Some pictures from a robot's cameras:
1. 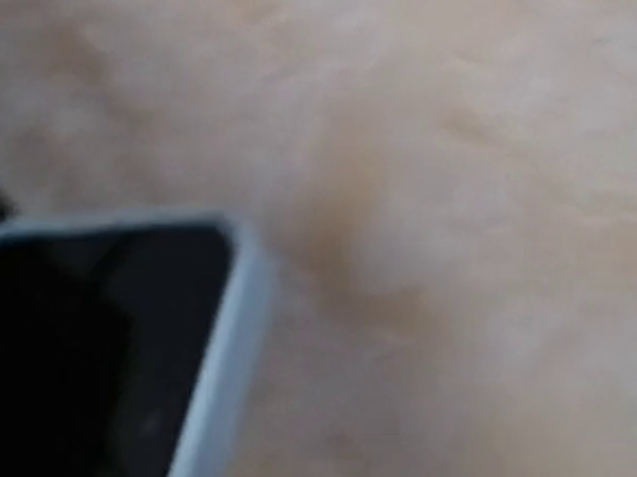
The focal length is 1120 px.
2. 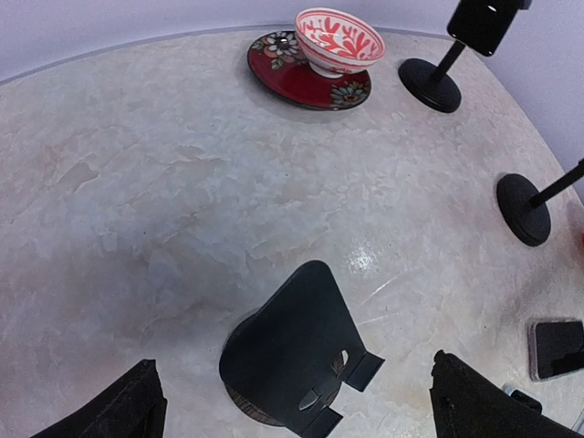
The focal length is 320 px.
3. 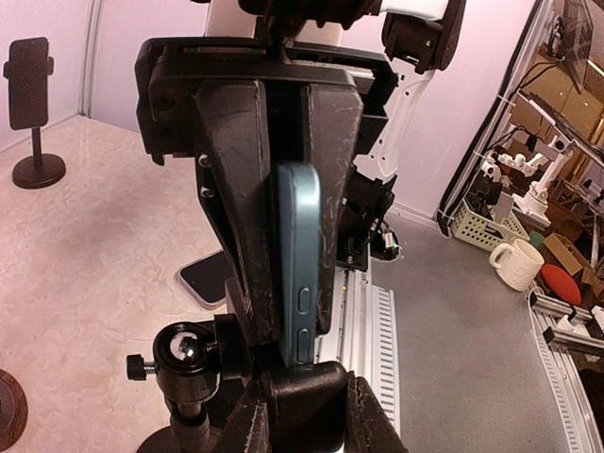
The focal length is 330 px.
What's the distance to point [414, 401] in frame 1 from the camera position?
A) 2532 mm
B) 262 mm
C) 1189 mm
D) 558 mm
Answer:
B)
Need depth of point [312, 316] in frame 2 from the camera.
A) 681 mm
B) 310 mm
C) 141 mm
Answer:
C)
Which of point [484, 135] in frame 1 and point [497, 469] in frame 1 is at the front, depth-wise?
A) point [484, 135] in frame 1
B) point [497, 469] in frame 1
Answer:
B)
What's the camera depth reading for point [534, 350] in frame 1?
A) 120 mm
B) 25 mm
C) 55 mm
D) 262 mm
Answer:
D)
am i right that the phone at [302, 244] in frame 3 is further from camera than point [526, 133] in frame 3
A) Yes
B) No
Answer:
B)
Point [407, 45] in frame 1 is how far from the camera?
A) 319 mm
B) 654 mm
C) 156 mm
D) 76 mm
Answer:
A)
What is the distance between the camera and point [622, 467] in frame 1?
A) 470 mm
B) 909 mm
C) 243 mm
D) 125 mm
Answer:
C)
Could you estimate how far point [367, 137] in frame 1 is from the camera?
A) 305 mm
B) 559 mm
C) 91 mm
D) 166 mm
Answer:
A)
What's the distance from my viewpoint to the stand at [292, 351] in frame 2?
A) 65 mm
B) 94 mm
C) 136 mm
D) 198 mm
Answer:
C)
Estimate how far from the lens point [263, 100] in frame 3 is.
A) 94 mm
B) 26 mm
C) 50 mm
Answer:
A)
